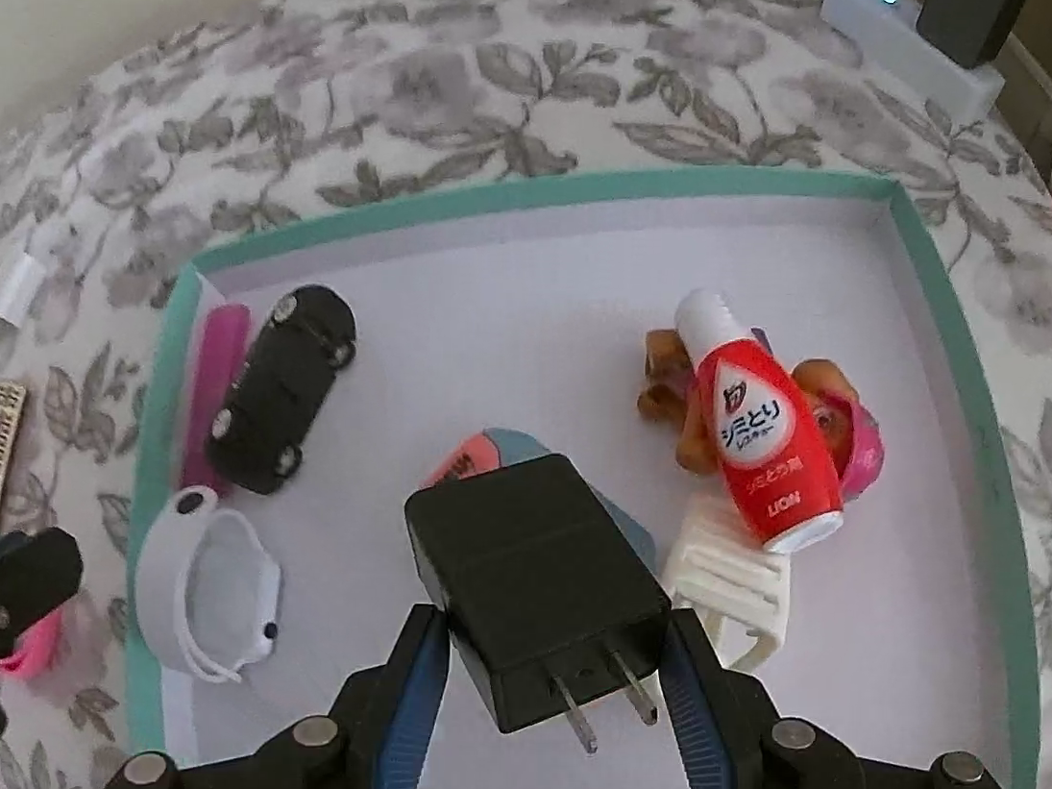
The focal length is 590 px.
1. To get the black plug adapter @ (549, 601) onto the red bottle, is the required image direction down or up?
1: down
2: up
2
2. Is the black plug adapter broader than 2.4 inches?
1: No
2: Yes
1
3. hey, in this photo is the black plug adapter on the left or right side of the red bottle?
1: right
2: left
2
